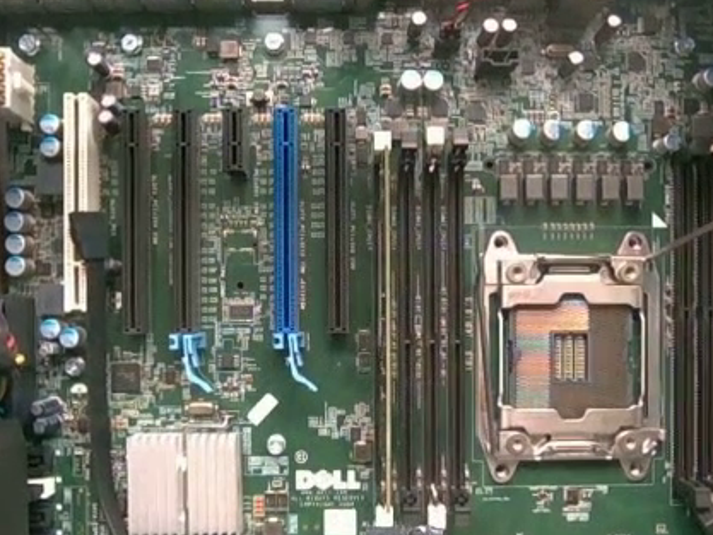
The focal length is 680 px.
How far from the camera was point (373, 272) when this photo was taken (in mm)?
278

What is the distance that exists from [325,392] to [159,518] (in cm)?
8.2

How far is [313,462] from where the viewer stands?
27.2cm

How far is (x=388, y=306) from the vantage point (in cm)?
26.2

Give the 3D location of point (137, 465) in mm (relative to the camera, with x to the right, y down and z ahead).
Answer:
(-87, 78, 261)

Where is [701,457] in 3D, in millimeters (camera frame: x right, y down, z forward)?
(143, 78, 269)

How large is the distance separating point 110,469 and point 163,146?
5.29 inches

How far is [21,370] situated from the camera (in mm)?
259

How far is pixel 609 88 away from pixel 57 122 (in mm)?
226

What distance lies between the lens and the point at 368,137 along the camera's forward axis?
0.28 metres

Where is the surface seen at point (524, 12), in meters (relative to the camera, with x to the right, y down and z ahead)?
(0.070, -0.105, 0.288)

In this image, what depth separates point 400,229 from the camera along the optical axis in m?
0.28

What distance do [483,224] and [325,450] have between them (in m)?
0.11

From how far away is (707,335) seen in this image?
0.27m

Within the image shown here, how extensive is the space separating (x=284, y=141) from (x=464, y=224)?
3.13 inches

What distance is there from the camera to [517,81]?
28.6 cm

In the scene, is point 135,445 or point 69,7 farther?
point 69,7

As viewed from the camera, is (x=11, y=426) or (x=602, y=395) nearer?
(x=11, y=426)

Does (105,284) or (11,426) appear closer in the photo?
(11,426)

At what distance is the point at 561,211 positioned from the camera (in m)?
0.28
